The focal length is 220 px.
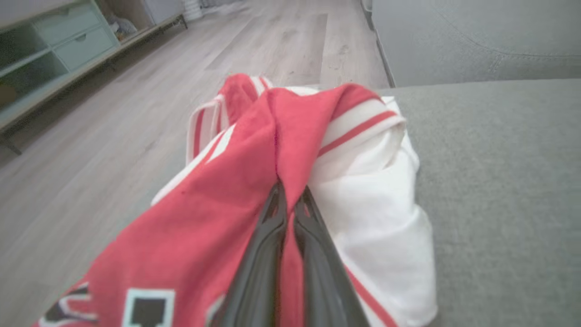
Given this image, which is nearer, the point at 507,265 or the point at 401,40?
the point at 507,265

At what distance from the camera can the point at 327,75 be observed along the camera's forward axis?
3.503ft

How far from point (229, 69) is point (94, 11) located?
3.422ft

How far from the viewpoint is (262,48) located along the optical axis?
1466 millimetres

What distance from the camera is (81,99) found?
144.8 centimetres

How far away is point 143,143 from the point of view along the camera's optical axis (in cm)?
92.9

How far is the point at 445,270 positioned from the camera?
92 mm

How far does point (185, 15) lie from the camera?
96.61 inches

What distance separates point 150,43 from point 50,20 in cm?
105.0

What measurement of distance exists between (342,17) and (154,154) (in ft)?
5.461

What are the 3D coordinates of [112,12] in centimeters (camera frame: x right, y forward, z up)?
(-153.9, 182.0, 139.6)

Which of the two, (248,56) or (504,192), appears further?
(248,56)

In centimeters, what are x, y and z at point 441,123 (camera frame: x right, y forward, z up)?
(11.0, 15.8, 3.6)

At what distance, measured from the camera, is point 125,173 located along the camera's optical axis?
2.665 feet

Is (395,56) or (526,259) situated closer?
(526,259)

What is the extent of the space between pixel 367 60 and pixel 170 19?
197.4 cm

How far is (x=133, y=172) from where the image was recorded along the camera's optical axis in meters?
0.809
